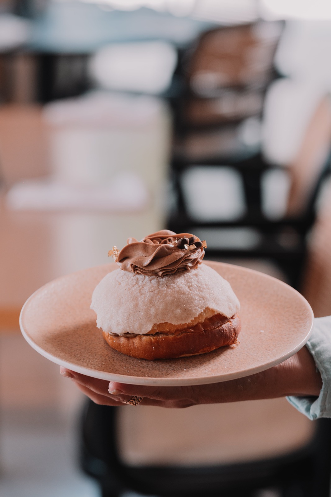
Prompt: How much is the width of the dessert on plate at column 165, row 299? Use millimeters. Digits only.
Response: 103

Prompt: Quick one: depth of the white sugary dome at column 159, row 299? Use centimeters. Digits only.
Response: 53.5

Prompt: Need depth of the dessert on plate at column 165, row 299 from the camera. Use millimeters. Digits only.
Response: 535

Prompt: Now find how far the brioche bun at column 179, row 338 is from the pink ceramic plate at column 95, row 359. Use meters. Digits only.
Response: 0.060

